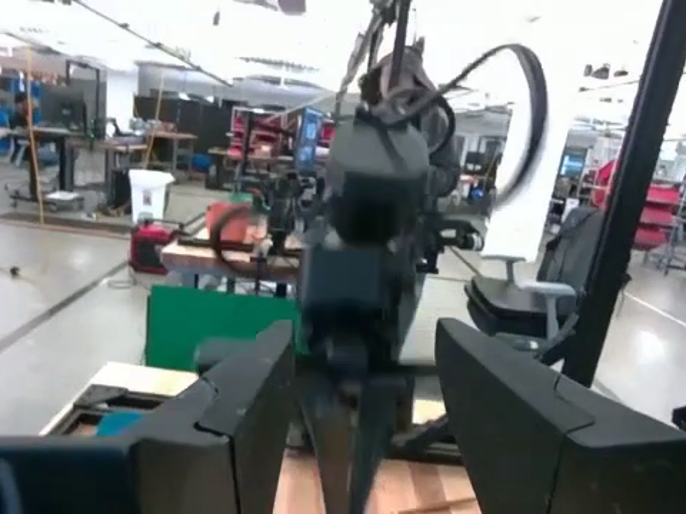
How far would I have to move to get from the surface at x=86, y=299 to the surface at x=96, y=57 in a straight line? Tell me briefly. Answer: Straight line: 3.06 meters.
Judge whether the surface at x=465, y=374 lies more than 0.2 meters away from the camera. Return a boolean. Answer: false
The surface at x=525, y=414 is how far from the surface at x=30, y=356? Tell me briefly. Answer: Just about 3.01 meters.
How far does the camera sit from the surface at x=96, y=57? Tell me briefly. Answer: About 4.91 meters.
